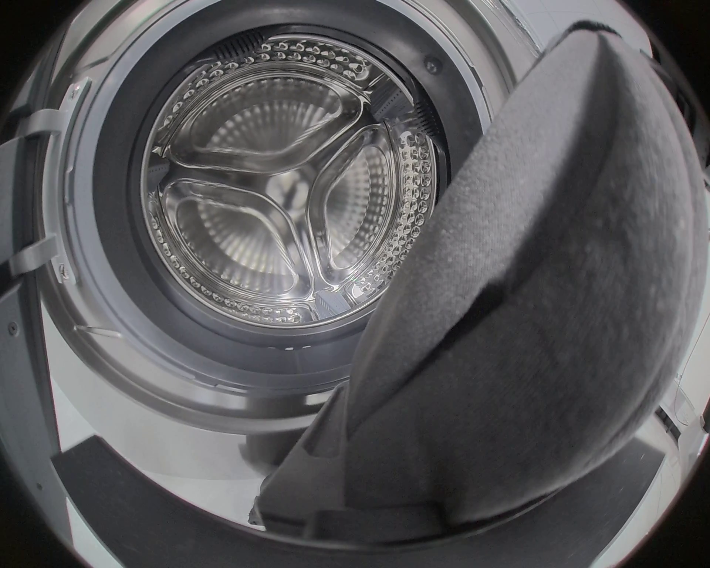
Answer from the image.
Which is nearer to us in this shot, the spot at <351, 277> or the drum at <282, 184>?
the drum at <282, 184>
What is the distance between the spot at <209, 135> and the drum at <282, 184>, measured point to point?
about 17.3 cm
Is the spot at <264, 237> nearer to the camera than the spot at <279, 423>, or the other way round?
the spot at <279, 423>
